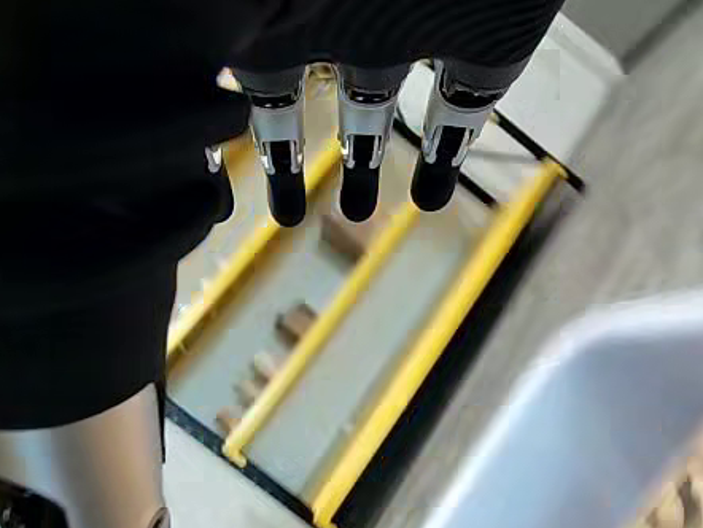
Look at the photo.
camera-to-point [700, 191] distance: 114.6 centimeters
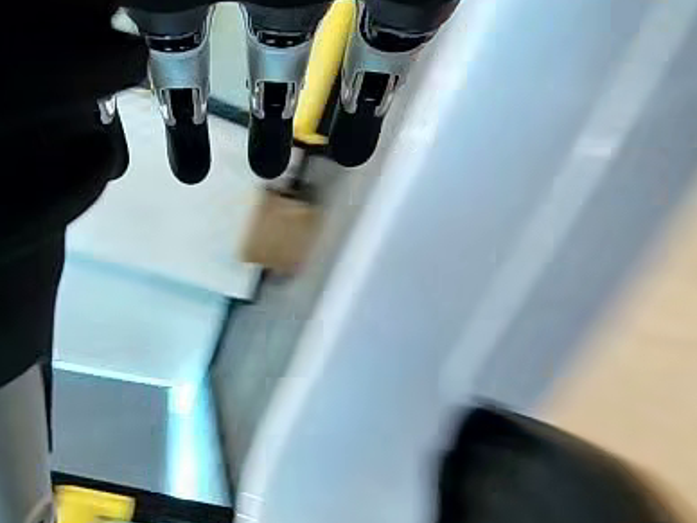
camera-to-point [685, 83] distance: 27.1 centimeters
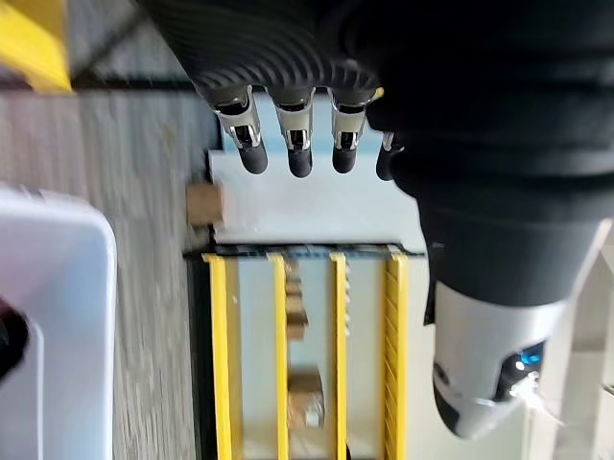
camera-to-point [113, 158] distance: 98.5 centimeters
